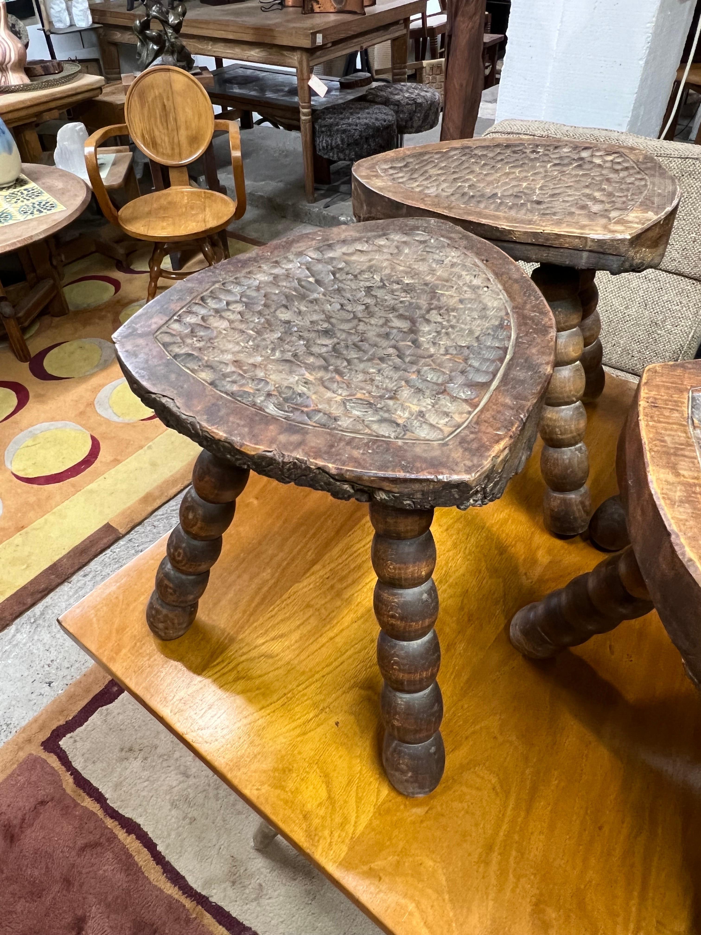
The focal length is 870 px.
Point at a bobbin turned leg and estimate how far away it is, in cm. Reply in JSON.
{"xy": [406, 648], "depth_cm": 77.1}
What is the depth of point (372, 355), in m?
0.759
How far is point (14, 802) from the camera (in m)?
1.090
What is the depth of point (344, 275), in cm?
85.7
